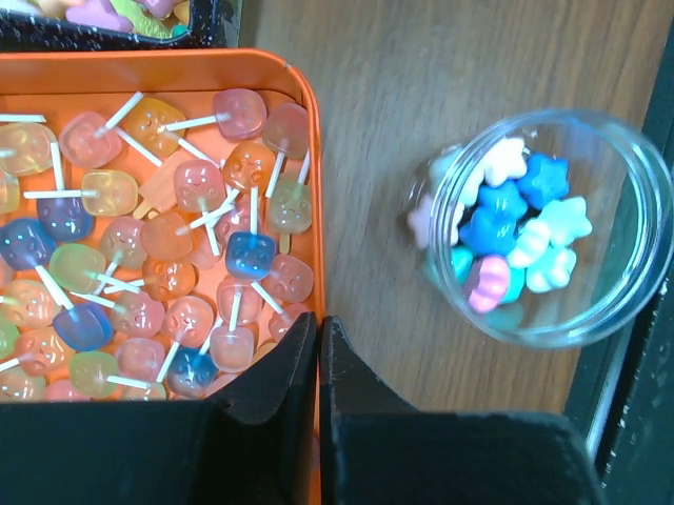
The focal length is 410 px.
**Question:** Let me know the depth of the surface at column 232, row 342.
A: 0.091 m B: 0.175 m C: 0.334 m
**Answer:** B

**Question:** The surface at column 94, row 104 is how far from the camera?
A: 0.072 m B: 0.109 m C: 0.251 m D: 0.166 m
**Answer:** D

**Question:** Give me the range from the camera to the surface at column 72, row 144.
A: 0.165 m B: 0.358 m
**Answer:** A

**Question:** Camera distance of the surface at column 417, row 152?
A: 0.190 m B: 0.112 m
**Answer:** A

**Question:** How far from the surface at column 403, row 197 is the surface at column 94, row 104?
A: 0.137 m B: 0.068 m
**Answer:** A

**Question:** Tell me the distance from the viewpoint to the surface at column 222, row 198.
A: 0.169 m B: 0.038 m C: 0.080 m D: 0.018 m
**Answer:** A

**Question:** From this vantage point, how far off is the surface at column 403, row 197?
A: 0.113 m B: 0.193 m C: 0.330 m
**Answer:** B

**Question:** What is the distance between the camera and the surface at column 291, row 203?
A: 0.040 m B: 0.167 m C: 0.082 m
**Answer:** B

